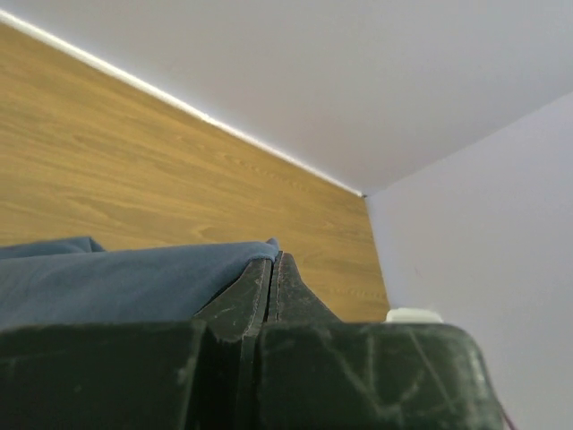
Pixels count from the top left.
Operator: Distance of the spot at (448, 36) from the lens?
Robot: 23.0 inches
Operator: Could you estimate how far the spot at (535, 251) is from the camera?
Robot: 28.7 inches
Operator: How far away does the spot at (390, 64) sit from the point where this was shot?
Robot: 24.6 inches
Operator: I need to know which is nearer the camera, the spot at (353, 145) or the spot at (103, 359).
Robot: The spot at (103, 359)
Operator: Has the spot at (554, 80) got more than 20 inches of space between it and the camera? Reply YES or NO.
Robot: YES
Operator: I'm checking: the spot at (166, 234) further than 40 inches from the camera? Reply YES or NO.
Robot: NO
